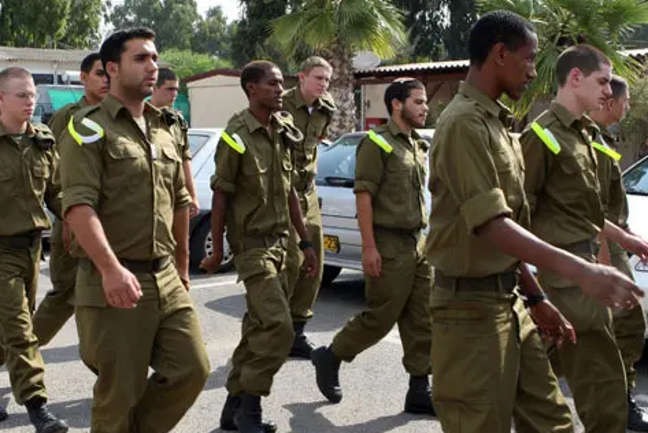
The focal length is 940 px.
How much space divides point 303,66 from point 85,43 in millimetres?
49922

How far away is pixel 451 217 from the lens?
10.5 ft

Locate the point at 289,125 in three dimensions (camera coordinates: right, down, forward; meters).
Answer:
(-0.20, -0.53, 5.42)

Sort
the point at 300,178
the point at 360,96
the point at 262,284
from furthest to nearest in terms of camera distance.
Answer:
the point at 360,96 → the point at 300,178 → the point at 262,284

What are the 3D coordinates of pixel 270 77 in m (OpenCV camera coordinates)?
(-0.30, -0.78, 5.24)

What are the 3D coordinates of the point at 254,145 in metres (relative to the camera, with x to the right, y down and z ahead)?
(-0.39, -0.39, 5.17)

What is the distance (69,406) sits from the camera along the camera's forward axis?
5512mm

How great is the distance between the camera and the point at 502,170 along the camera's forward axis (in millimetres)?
3148

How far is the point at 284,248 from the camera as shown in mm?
5221

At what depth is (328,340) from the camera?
7265 millimetres

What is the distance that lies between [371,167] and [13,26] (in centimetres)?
4577

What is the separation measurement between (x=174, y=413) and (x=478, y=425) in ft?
4.65

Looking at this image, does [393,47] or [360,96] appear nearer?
[393,47]

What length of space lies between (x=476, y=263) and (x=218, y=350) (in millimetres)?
4055

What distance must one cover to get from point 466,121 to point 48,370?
4183mm

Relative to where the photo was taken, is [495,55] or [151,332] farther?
[151,332]

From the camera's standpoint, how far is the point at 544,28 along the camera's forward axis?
13.9m

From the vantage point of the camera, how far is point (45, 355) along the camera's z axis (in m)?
6.65

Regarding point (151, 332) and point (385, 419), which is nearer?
point (151, 332)

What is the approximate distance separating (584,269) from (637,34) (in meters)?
74.8

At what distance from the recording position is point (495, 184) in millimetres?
3002

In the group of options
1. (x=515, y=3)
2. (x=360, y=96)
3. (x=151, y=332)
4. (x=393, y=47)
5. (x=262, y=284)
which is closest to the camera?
(x=151, y=332)

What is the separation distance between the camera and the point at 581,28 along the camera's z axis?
13.6 m
